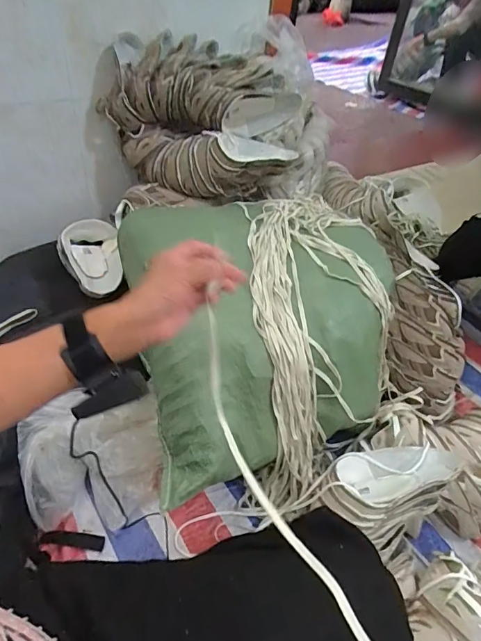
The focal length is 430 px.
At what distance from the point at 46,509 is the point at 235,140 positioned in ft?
3.094

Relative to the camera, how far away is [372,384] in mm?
760

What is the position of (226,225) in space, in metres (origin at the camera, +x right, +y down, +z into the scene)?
(-0.029, -0.201, 0.906)

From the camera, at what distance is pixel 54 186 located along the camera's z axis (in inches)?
45.84

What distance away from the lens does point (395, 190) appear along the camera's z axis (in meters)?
1.398

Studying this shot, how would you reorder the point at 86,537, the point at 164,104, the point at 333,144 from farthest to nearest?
the point at 333,144
the point at 164,104
the point at 86,537

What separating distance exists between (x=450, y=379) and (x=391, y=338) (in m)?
0.151

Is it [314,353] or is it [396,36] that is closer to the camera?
[314,353]

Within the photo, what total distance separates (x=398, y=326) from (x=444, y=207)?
103.0 centimetres

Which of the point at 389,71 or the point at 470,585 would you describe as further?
the point at 389,71

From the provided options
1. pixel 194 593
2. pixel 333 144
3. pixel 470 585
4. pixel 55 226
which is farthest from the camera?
pixel 333 144

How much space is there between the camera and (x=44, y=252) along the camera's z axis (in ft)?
3.762

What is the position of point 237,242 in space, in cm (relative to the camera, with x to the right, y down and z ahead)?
(-0.6, -15.4, 84.9)

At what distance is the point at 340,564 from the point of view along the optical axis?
433 millimetres

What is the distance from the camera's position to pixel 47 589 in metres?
0.402

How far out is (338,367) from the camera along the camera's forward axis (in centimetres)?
73.8

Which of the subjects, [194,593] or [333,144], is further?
[333,144]

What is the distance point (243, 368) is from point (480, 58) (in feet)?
7.825

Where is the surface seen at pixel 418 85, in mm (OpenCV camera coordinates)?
(1027, -1351, 2461)

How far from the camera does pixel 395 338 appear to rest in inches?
35.85

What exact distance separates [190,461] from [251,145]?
844 millimetres

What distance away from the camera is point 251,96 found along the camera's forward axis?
1041 mm

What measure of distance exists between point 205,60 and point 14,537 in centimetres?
109.7
